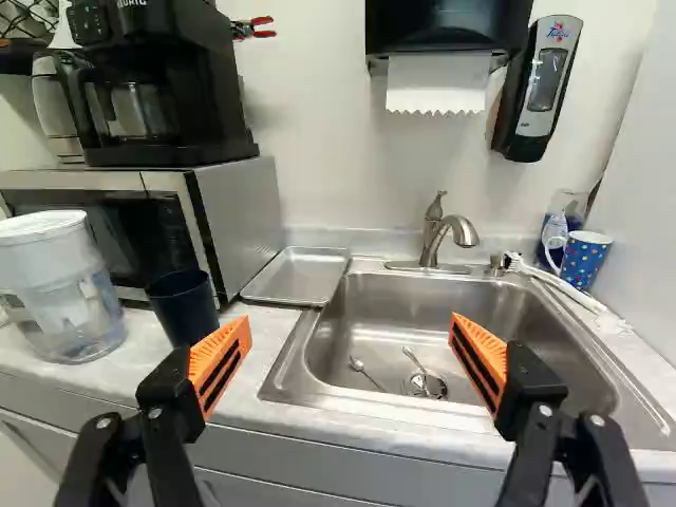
How far away does point (632,205) sit from the point where this was shot, in centimeters? A rough figure will do. -> 54 cm
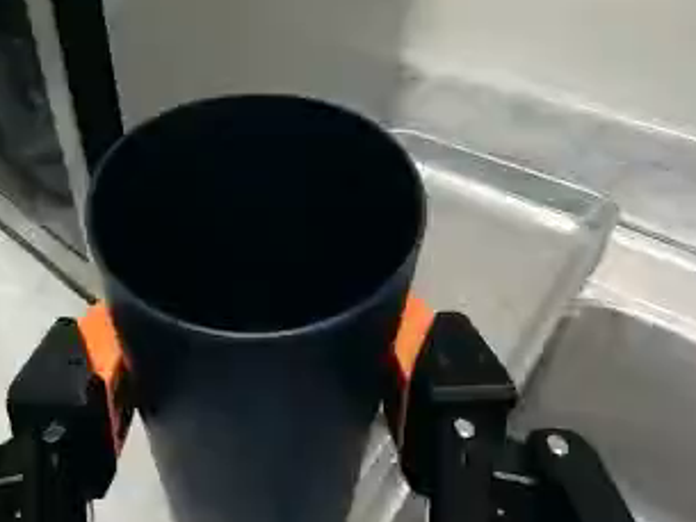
How far away does point (599,302) sit from the point where this was shot, in centimeters? A rough figure will do. -> 48 cm
